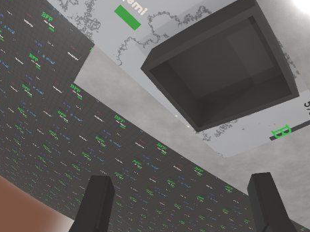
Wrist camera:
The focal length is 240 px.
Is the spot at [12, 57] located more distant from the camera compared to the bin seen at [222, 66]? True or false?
True.
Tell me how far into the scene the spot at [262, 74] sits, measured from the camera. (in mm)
The spot at [262, 74] has a depth from the camera of 300mm.
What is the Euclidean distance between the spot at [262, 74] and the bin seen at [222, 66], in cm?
Taking depth into account, the spot at [262, 74] and the bin seen at [222, 66] are 5.8cm apart.
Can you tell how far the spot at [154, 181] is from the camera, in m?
The spot at [154, 181] appears at a camera distance of 1.968m.
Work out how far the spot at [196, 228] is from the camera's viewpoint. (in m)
The distance from the camera to the spot at [196, 228] is 2.619m.
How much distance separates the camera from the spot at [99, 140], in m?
The spot at [99, 140] has a depth from the camera of 1.733m.
